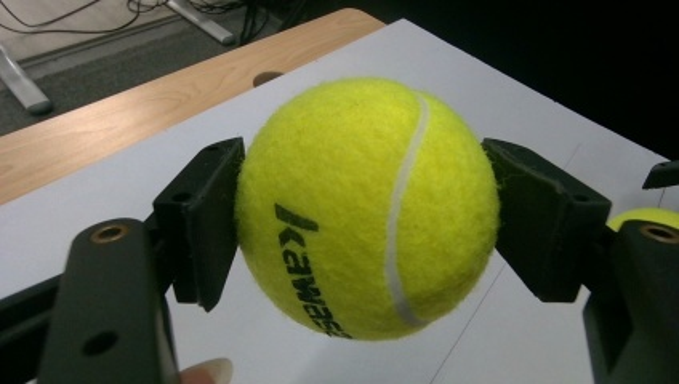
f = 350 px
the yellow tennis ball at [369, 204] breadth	6.5 centimetres
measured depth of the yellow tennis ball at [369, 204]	7.1 centimetres
